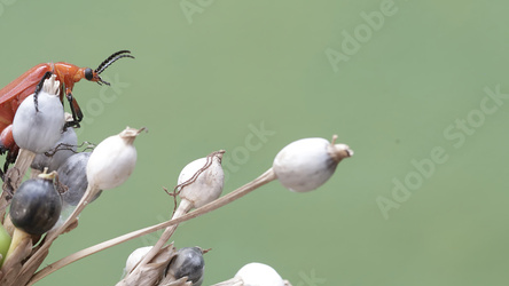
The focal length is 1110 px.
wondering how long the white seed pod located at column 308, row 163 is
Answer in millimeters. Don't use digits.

Eleven millimetres.

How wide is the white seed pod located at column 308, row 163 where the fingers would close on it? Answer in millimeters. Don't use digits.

Seven millimetres.

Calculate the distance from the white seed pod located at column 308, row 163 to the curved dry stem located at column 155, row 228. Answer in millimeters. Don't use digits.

Twenty-five millimetres.

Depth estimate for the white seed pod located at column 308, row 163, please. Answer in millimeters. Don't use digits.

One hundred fifty-one millimetres.

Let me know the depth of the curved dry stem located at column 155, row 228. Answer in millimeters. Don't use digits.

One hundred sixty millimetres.

